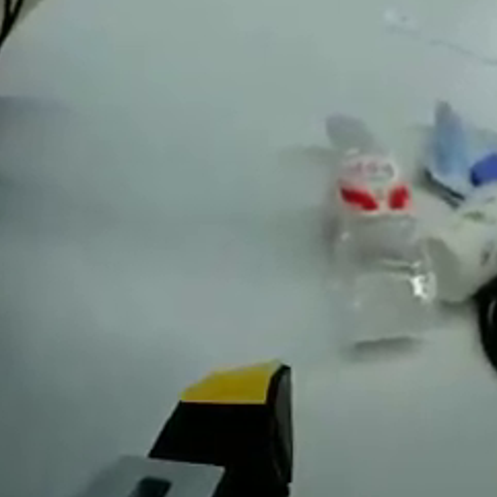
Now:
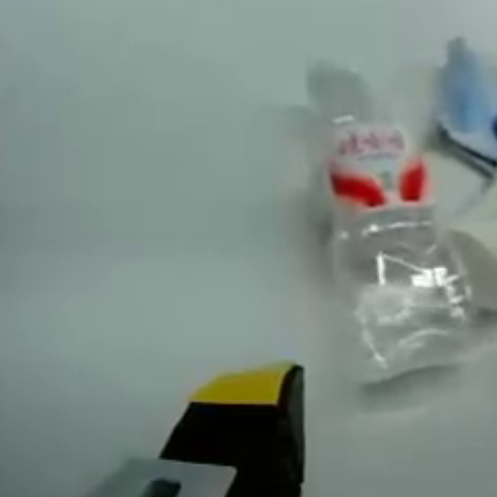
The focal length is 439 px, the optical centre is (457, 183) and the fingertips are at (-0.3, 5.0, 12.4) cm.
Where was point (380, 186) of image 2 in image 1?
[374, 197]
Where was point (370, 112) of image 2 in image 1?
[370, 146]
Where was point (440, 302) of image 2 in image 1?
[412, 286]
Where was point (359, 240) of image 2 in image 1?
[357, 233]
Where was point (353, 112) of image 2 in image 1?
[358, 147]
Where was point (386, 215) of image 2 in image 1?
[378, 220]
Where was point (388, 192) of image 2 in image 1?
[380, 201]
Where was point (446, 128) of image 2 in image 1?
[430, 171]
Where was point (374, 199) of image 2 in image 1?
[369, 204]
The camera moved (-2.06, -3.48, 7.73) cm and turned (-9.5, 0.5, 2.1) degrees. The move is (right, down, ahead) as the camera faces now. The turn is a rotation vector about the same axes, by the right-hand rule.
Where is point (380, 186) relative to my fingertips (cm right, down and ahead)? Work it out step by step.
In image 1: (374, 197)
Lens distortion: small
Corrected for the turn = (374, 197) rotated by (9.5, -0.5, -2.1) degrees = (369, 127)
Parallax in y = 127 − 186 = -59 px
Pixels from centre = 127 − 183 = -56 px
Depth = (focal length × move down − pixels from centre × move ahead) / parallax = (439 × (-3.48) − (-56) × 7.73) / (-59) = (-1527.72 − (-432.88)) / (-59) = -1094.84 / (-59) = 18.6 cm
Right of the camera = (x − centre x) × depth / focal length = (380 − 457) × 18.6 / 439 = -3.3 cm
Down from the camera = (y − centre y) × depth / focal length = (186 − 183) × 18.6 / 439 = 0.1 cm
Offset = (right, down, depth) − fingertips = (-3.3, 0.1, 18.6) − (-0.3, 5.0, 12.4) = (-3.0, -4.9, 6.2) cm
Between the fingers? no
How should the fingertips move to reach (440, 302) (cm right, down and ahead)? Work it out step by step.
In image 1: (412, 286)
Lens distortion: small
Corrected for the turn = (412, 286) rotated by (9.5, -0.5, -2.1) degrees = (412, 213)
Parallax in y = 213 − 302 = -89 px
Pixels from centre = 213 − 183 = 30 px
Depth = (focal length × move down − pixels from centre × move ahead) / parallax = (439 × (-3.48) − 30 × 7.73) / (-89) = (-1527.72 − 231.9) / (-89) = -1759.62 / (-89) = 19.8 cm
Right of the camera = (x − centre x) × depth / focal length = (440 − 457) × 19.8 / 439 = -0.8 cm
Down from the camera = (y − centre y) × depth / focal length = (302 − 183) × 19.8 / 439 = 5.4 cm
Offset = (right, down, depth) − fingertips = (-0.8, 5.4, 19.8) − (-0.3, 5.0, 12.4) = (-0.5, 0.4, 7.4) cm
Between the fingers? no
